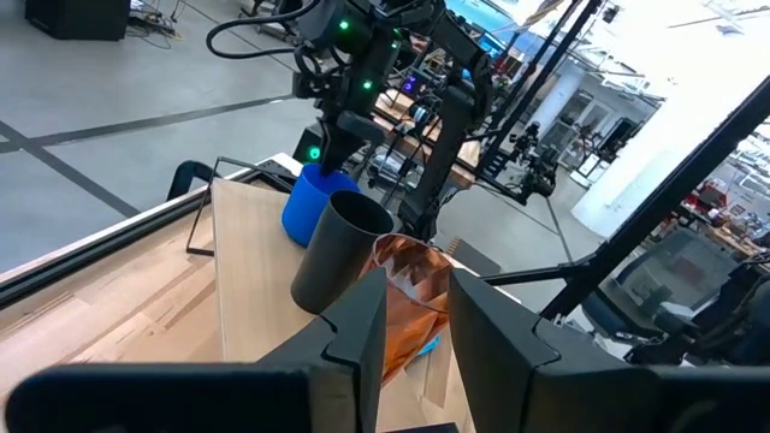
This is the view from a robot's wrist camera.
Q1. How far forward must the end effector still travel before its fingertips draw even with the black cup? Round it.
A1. 26 centimeters

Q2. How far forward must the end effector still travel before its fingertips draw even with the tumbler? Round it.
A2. 21 centimeters

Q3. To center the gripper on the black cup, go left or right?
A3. left

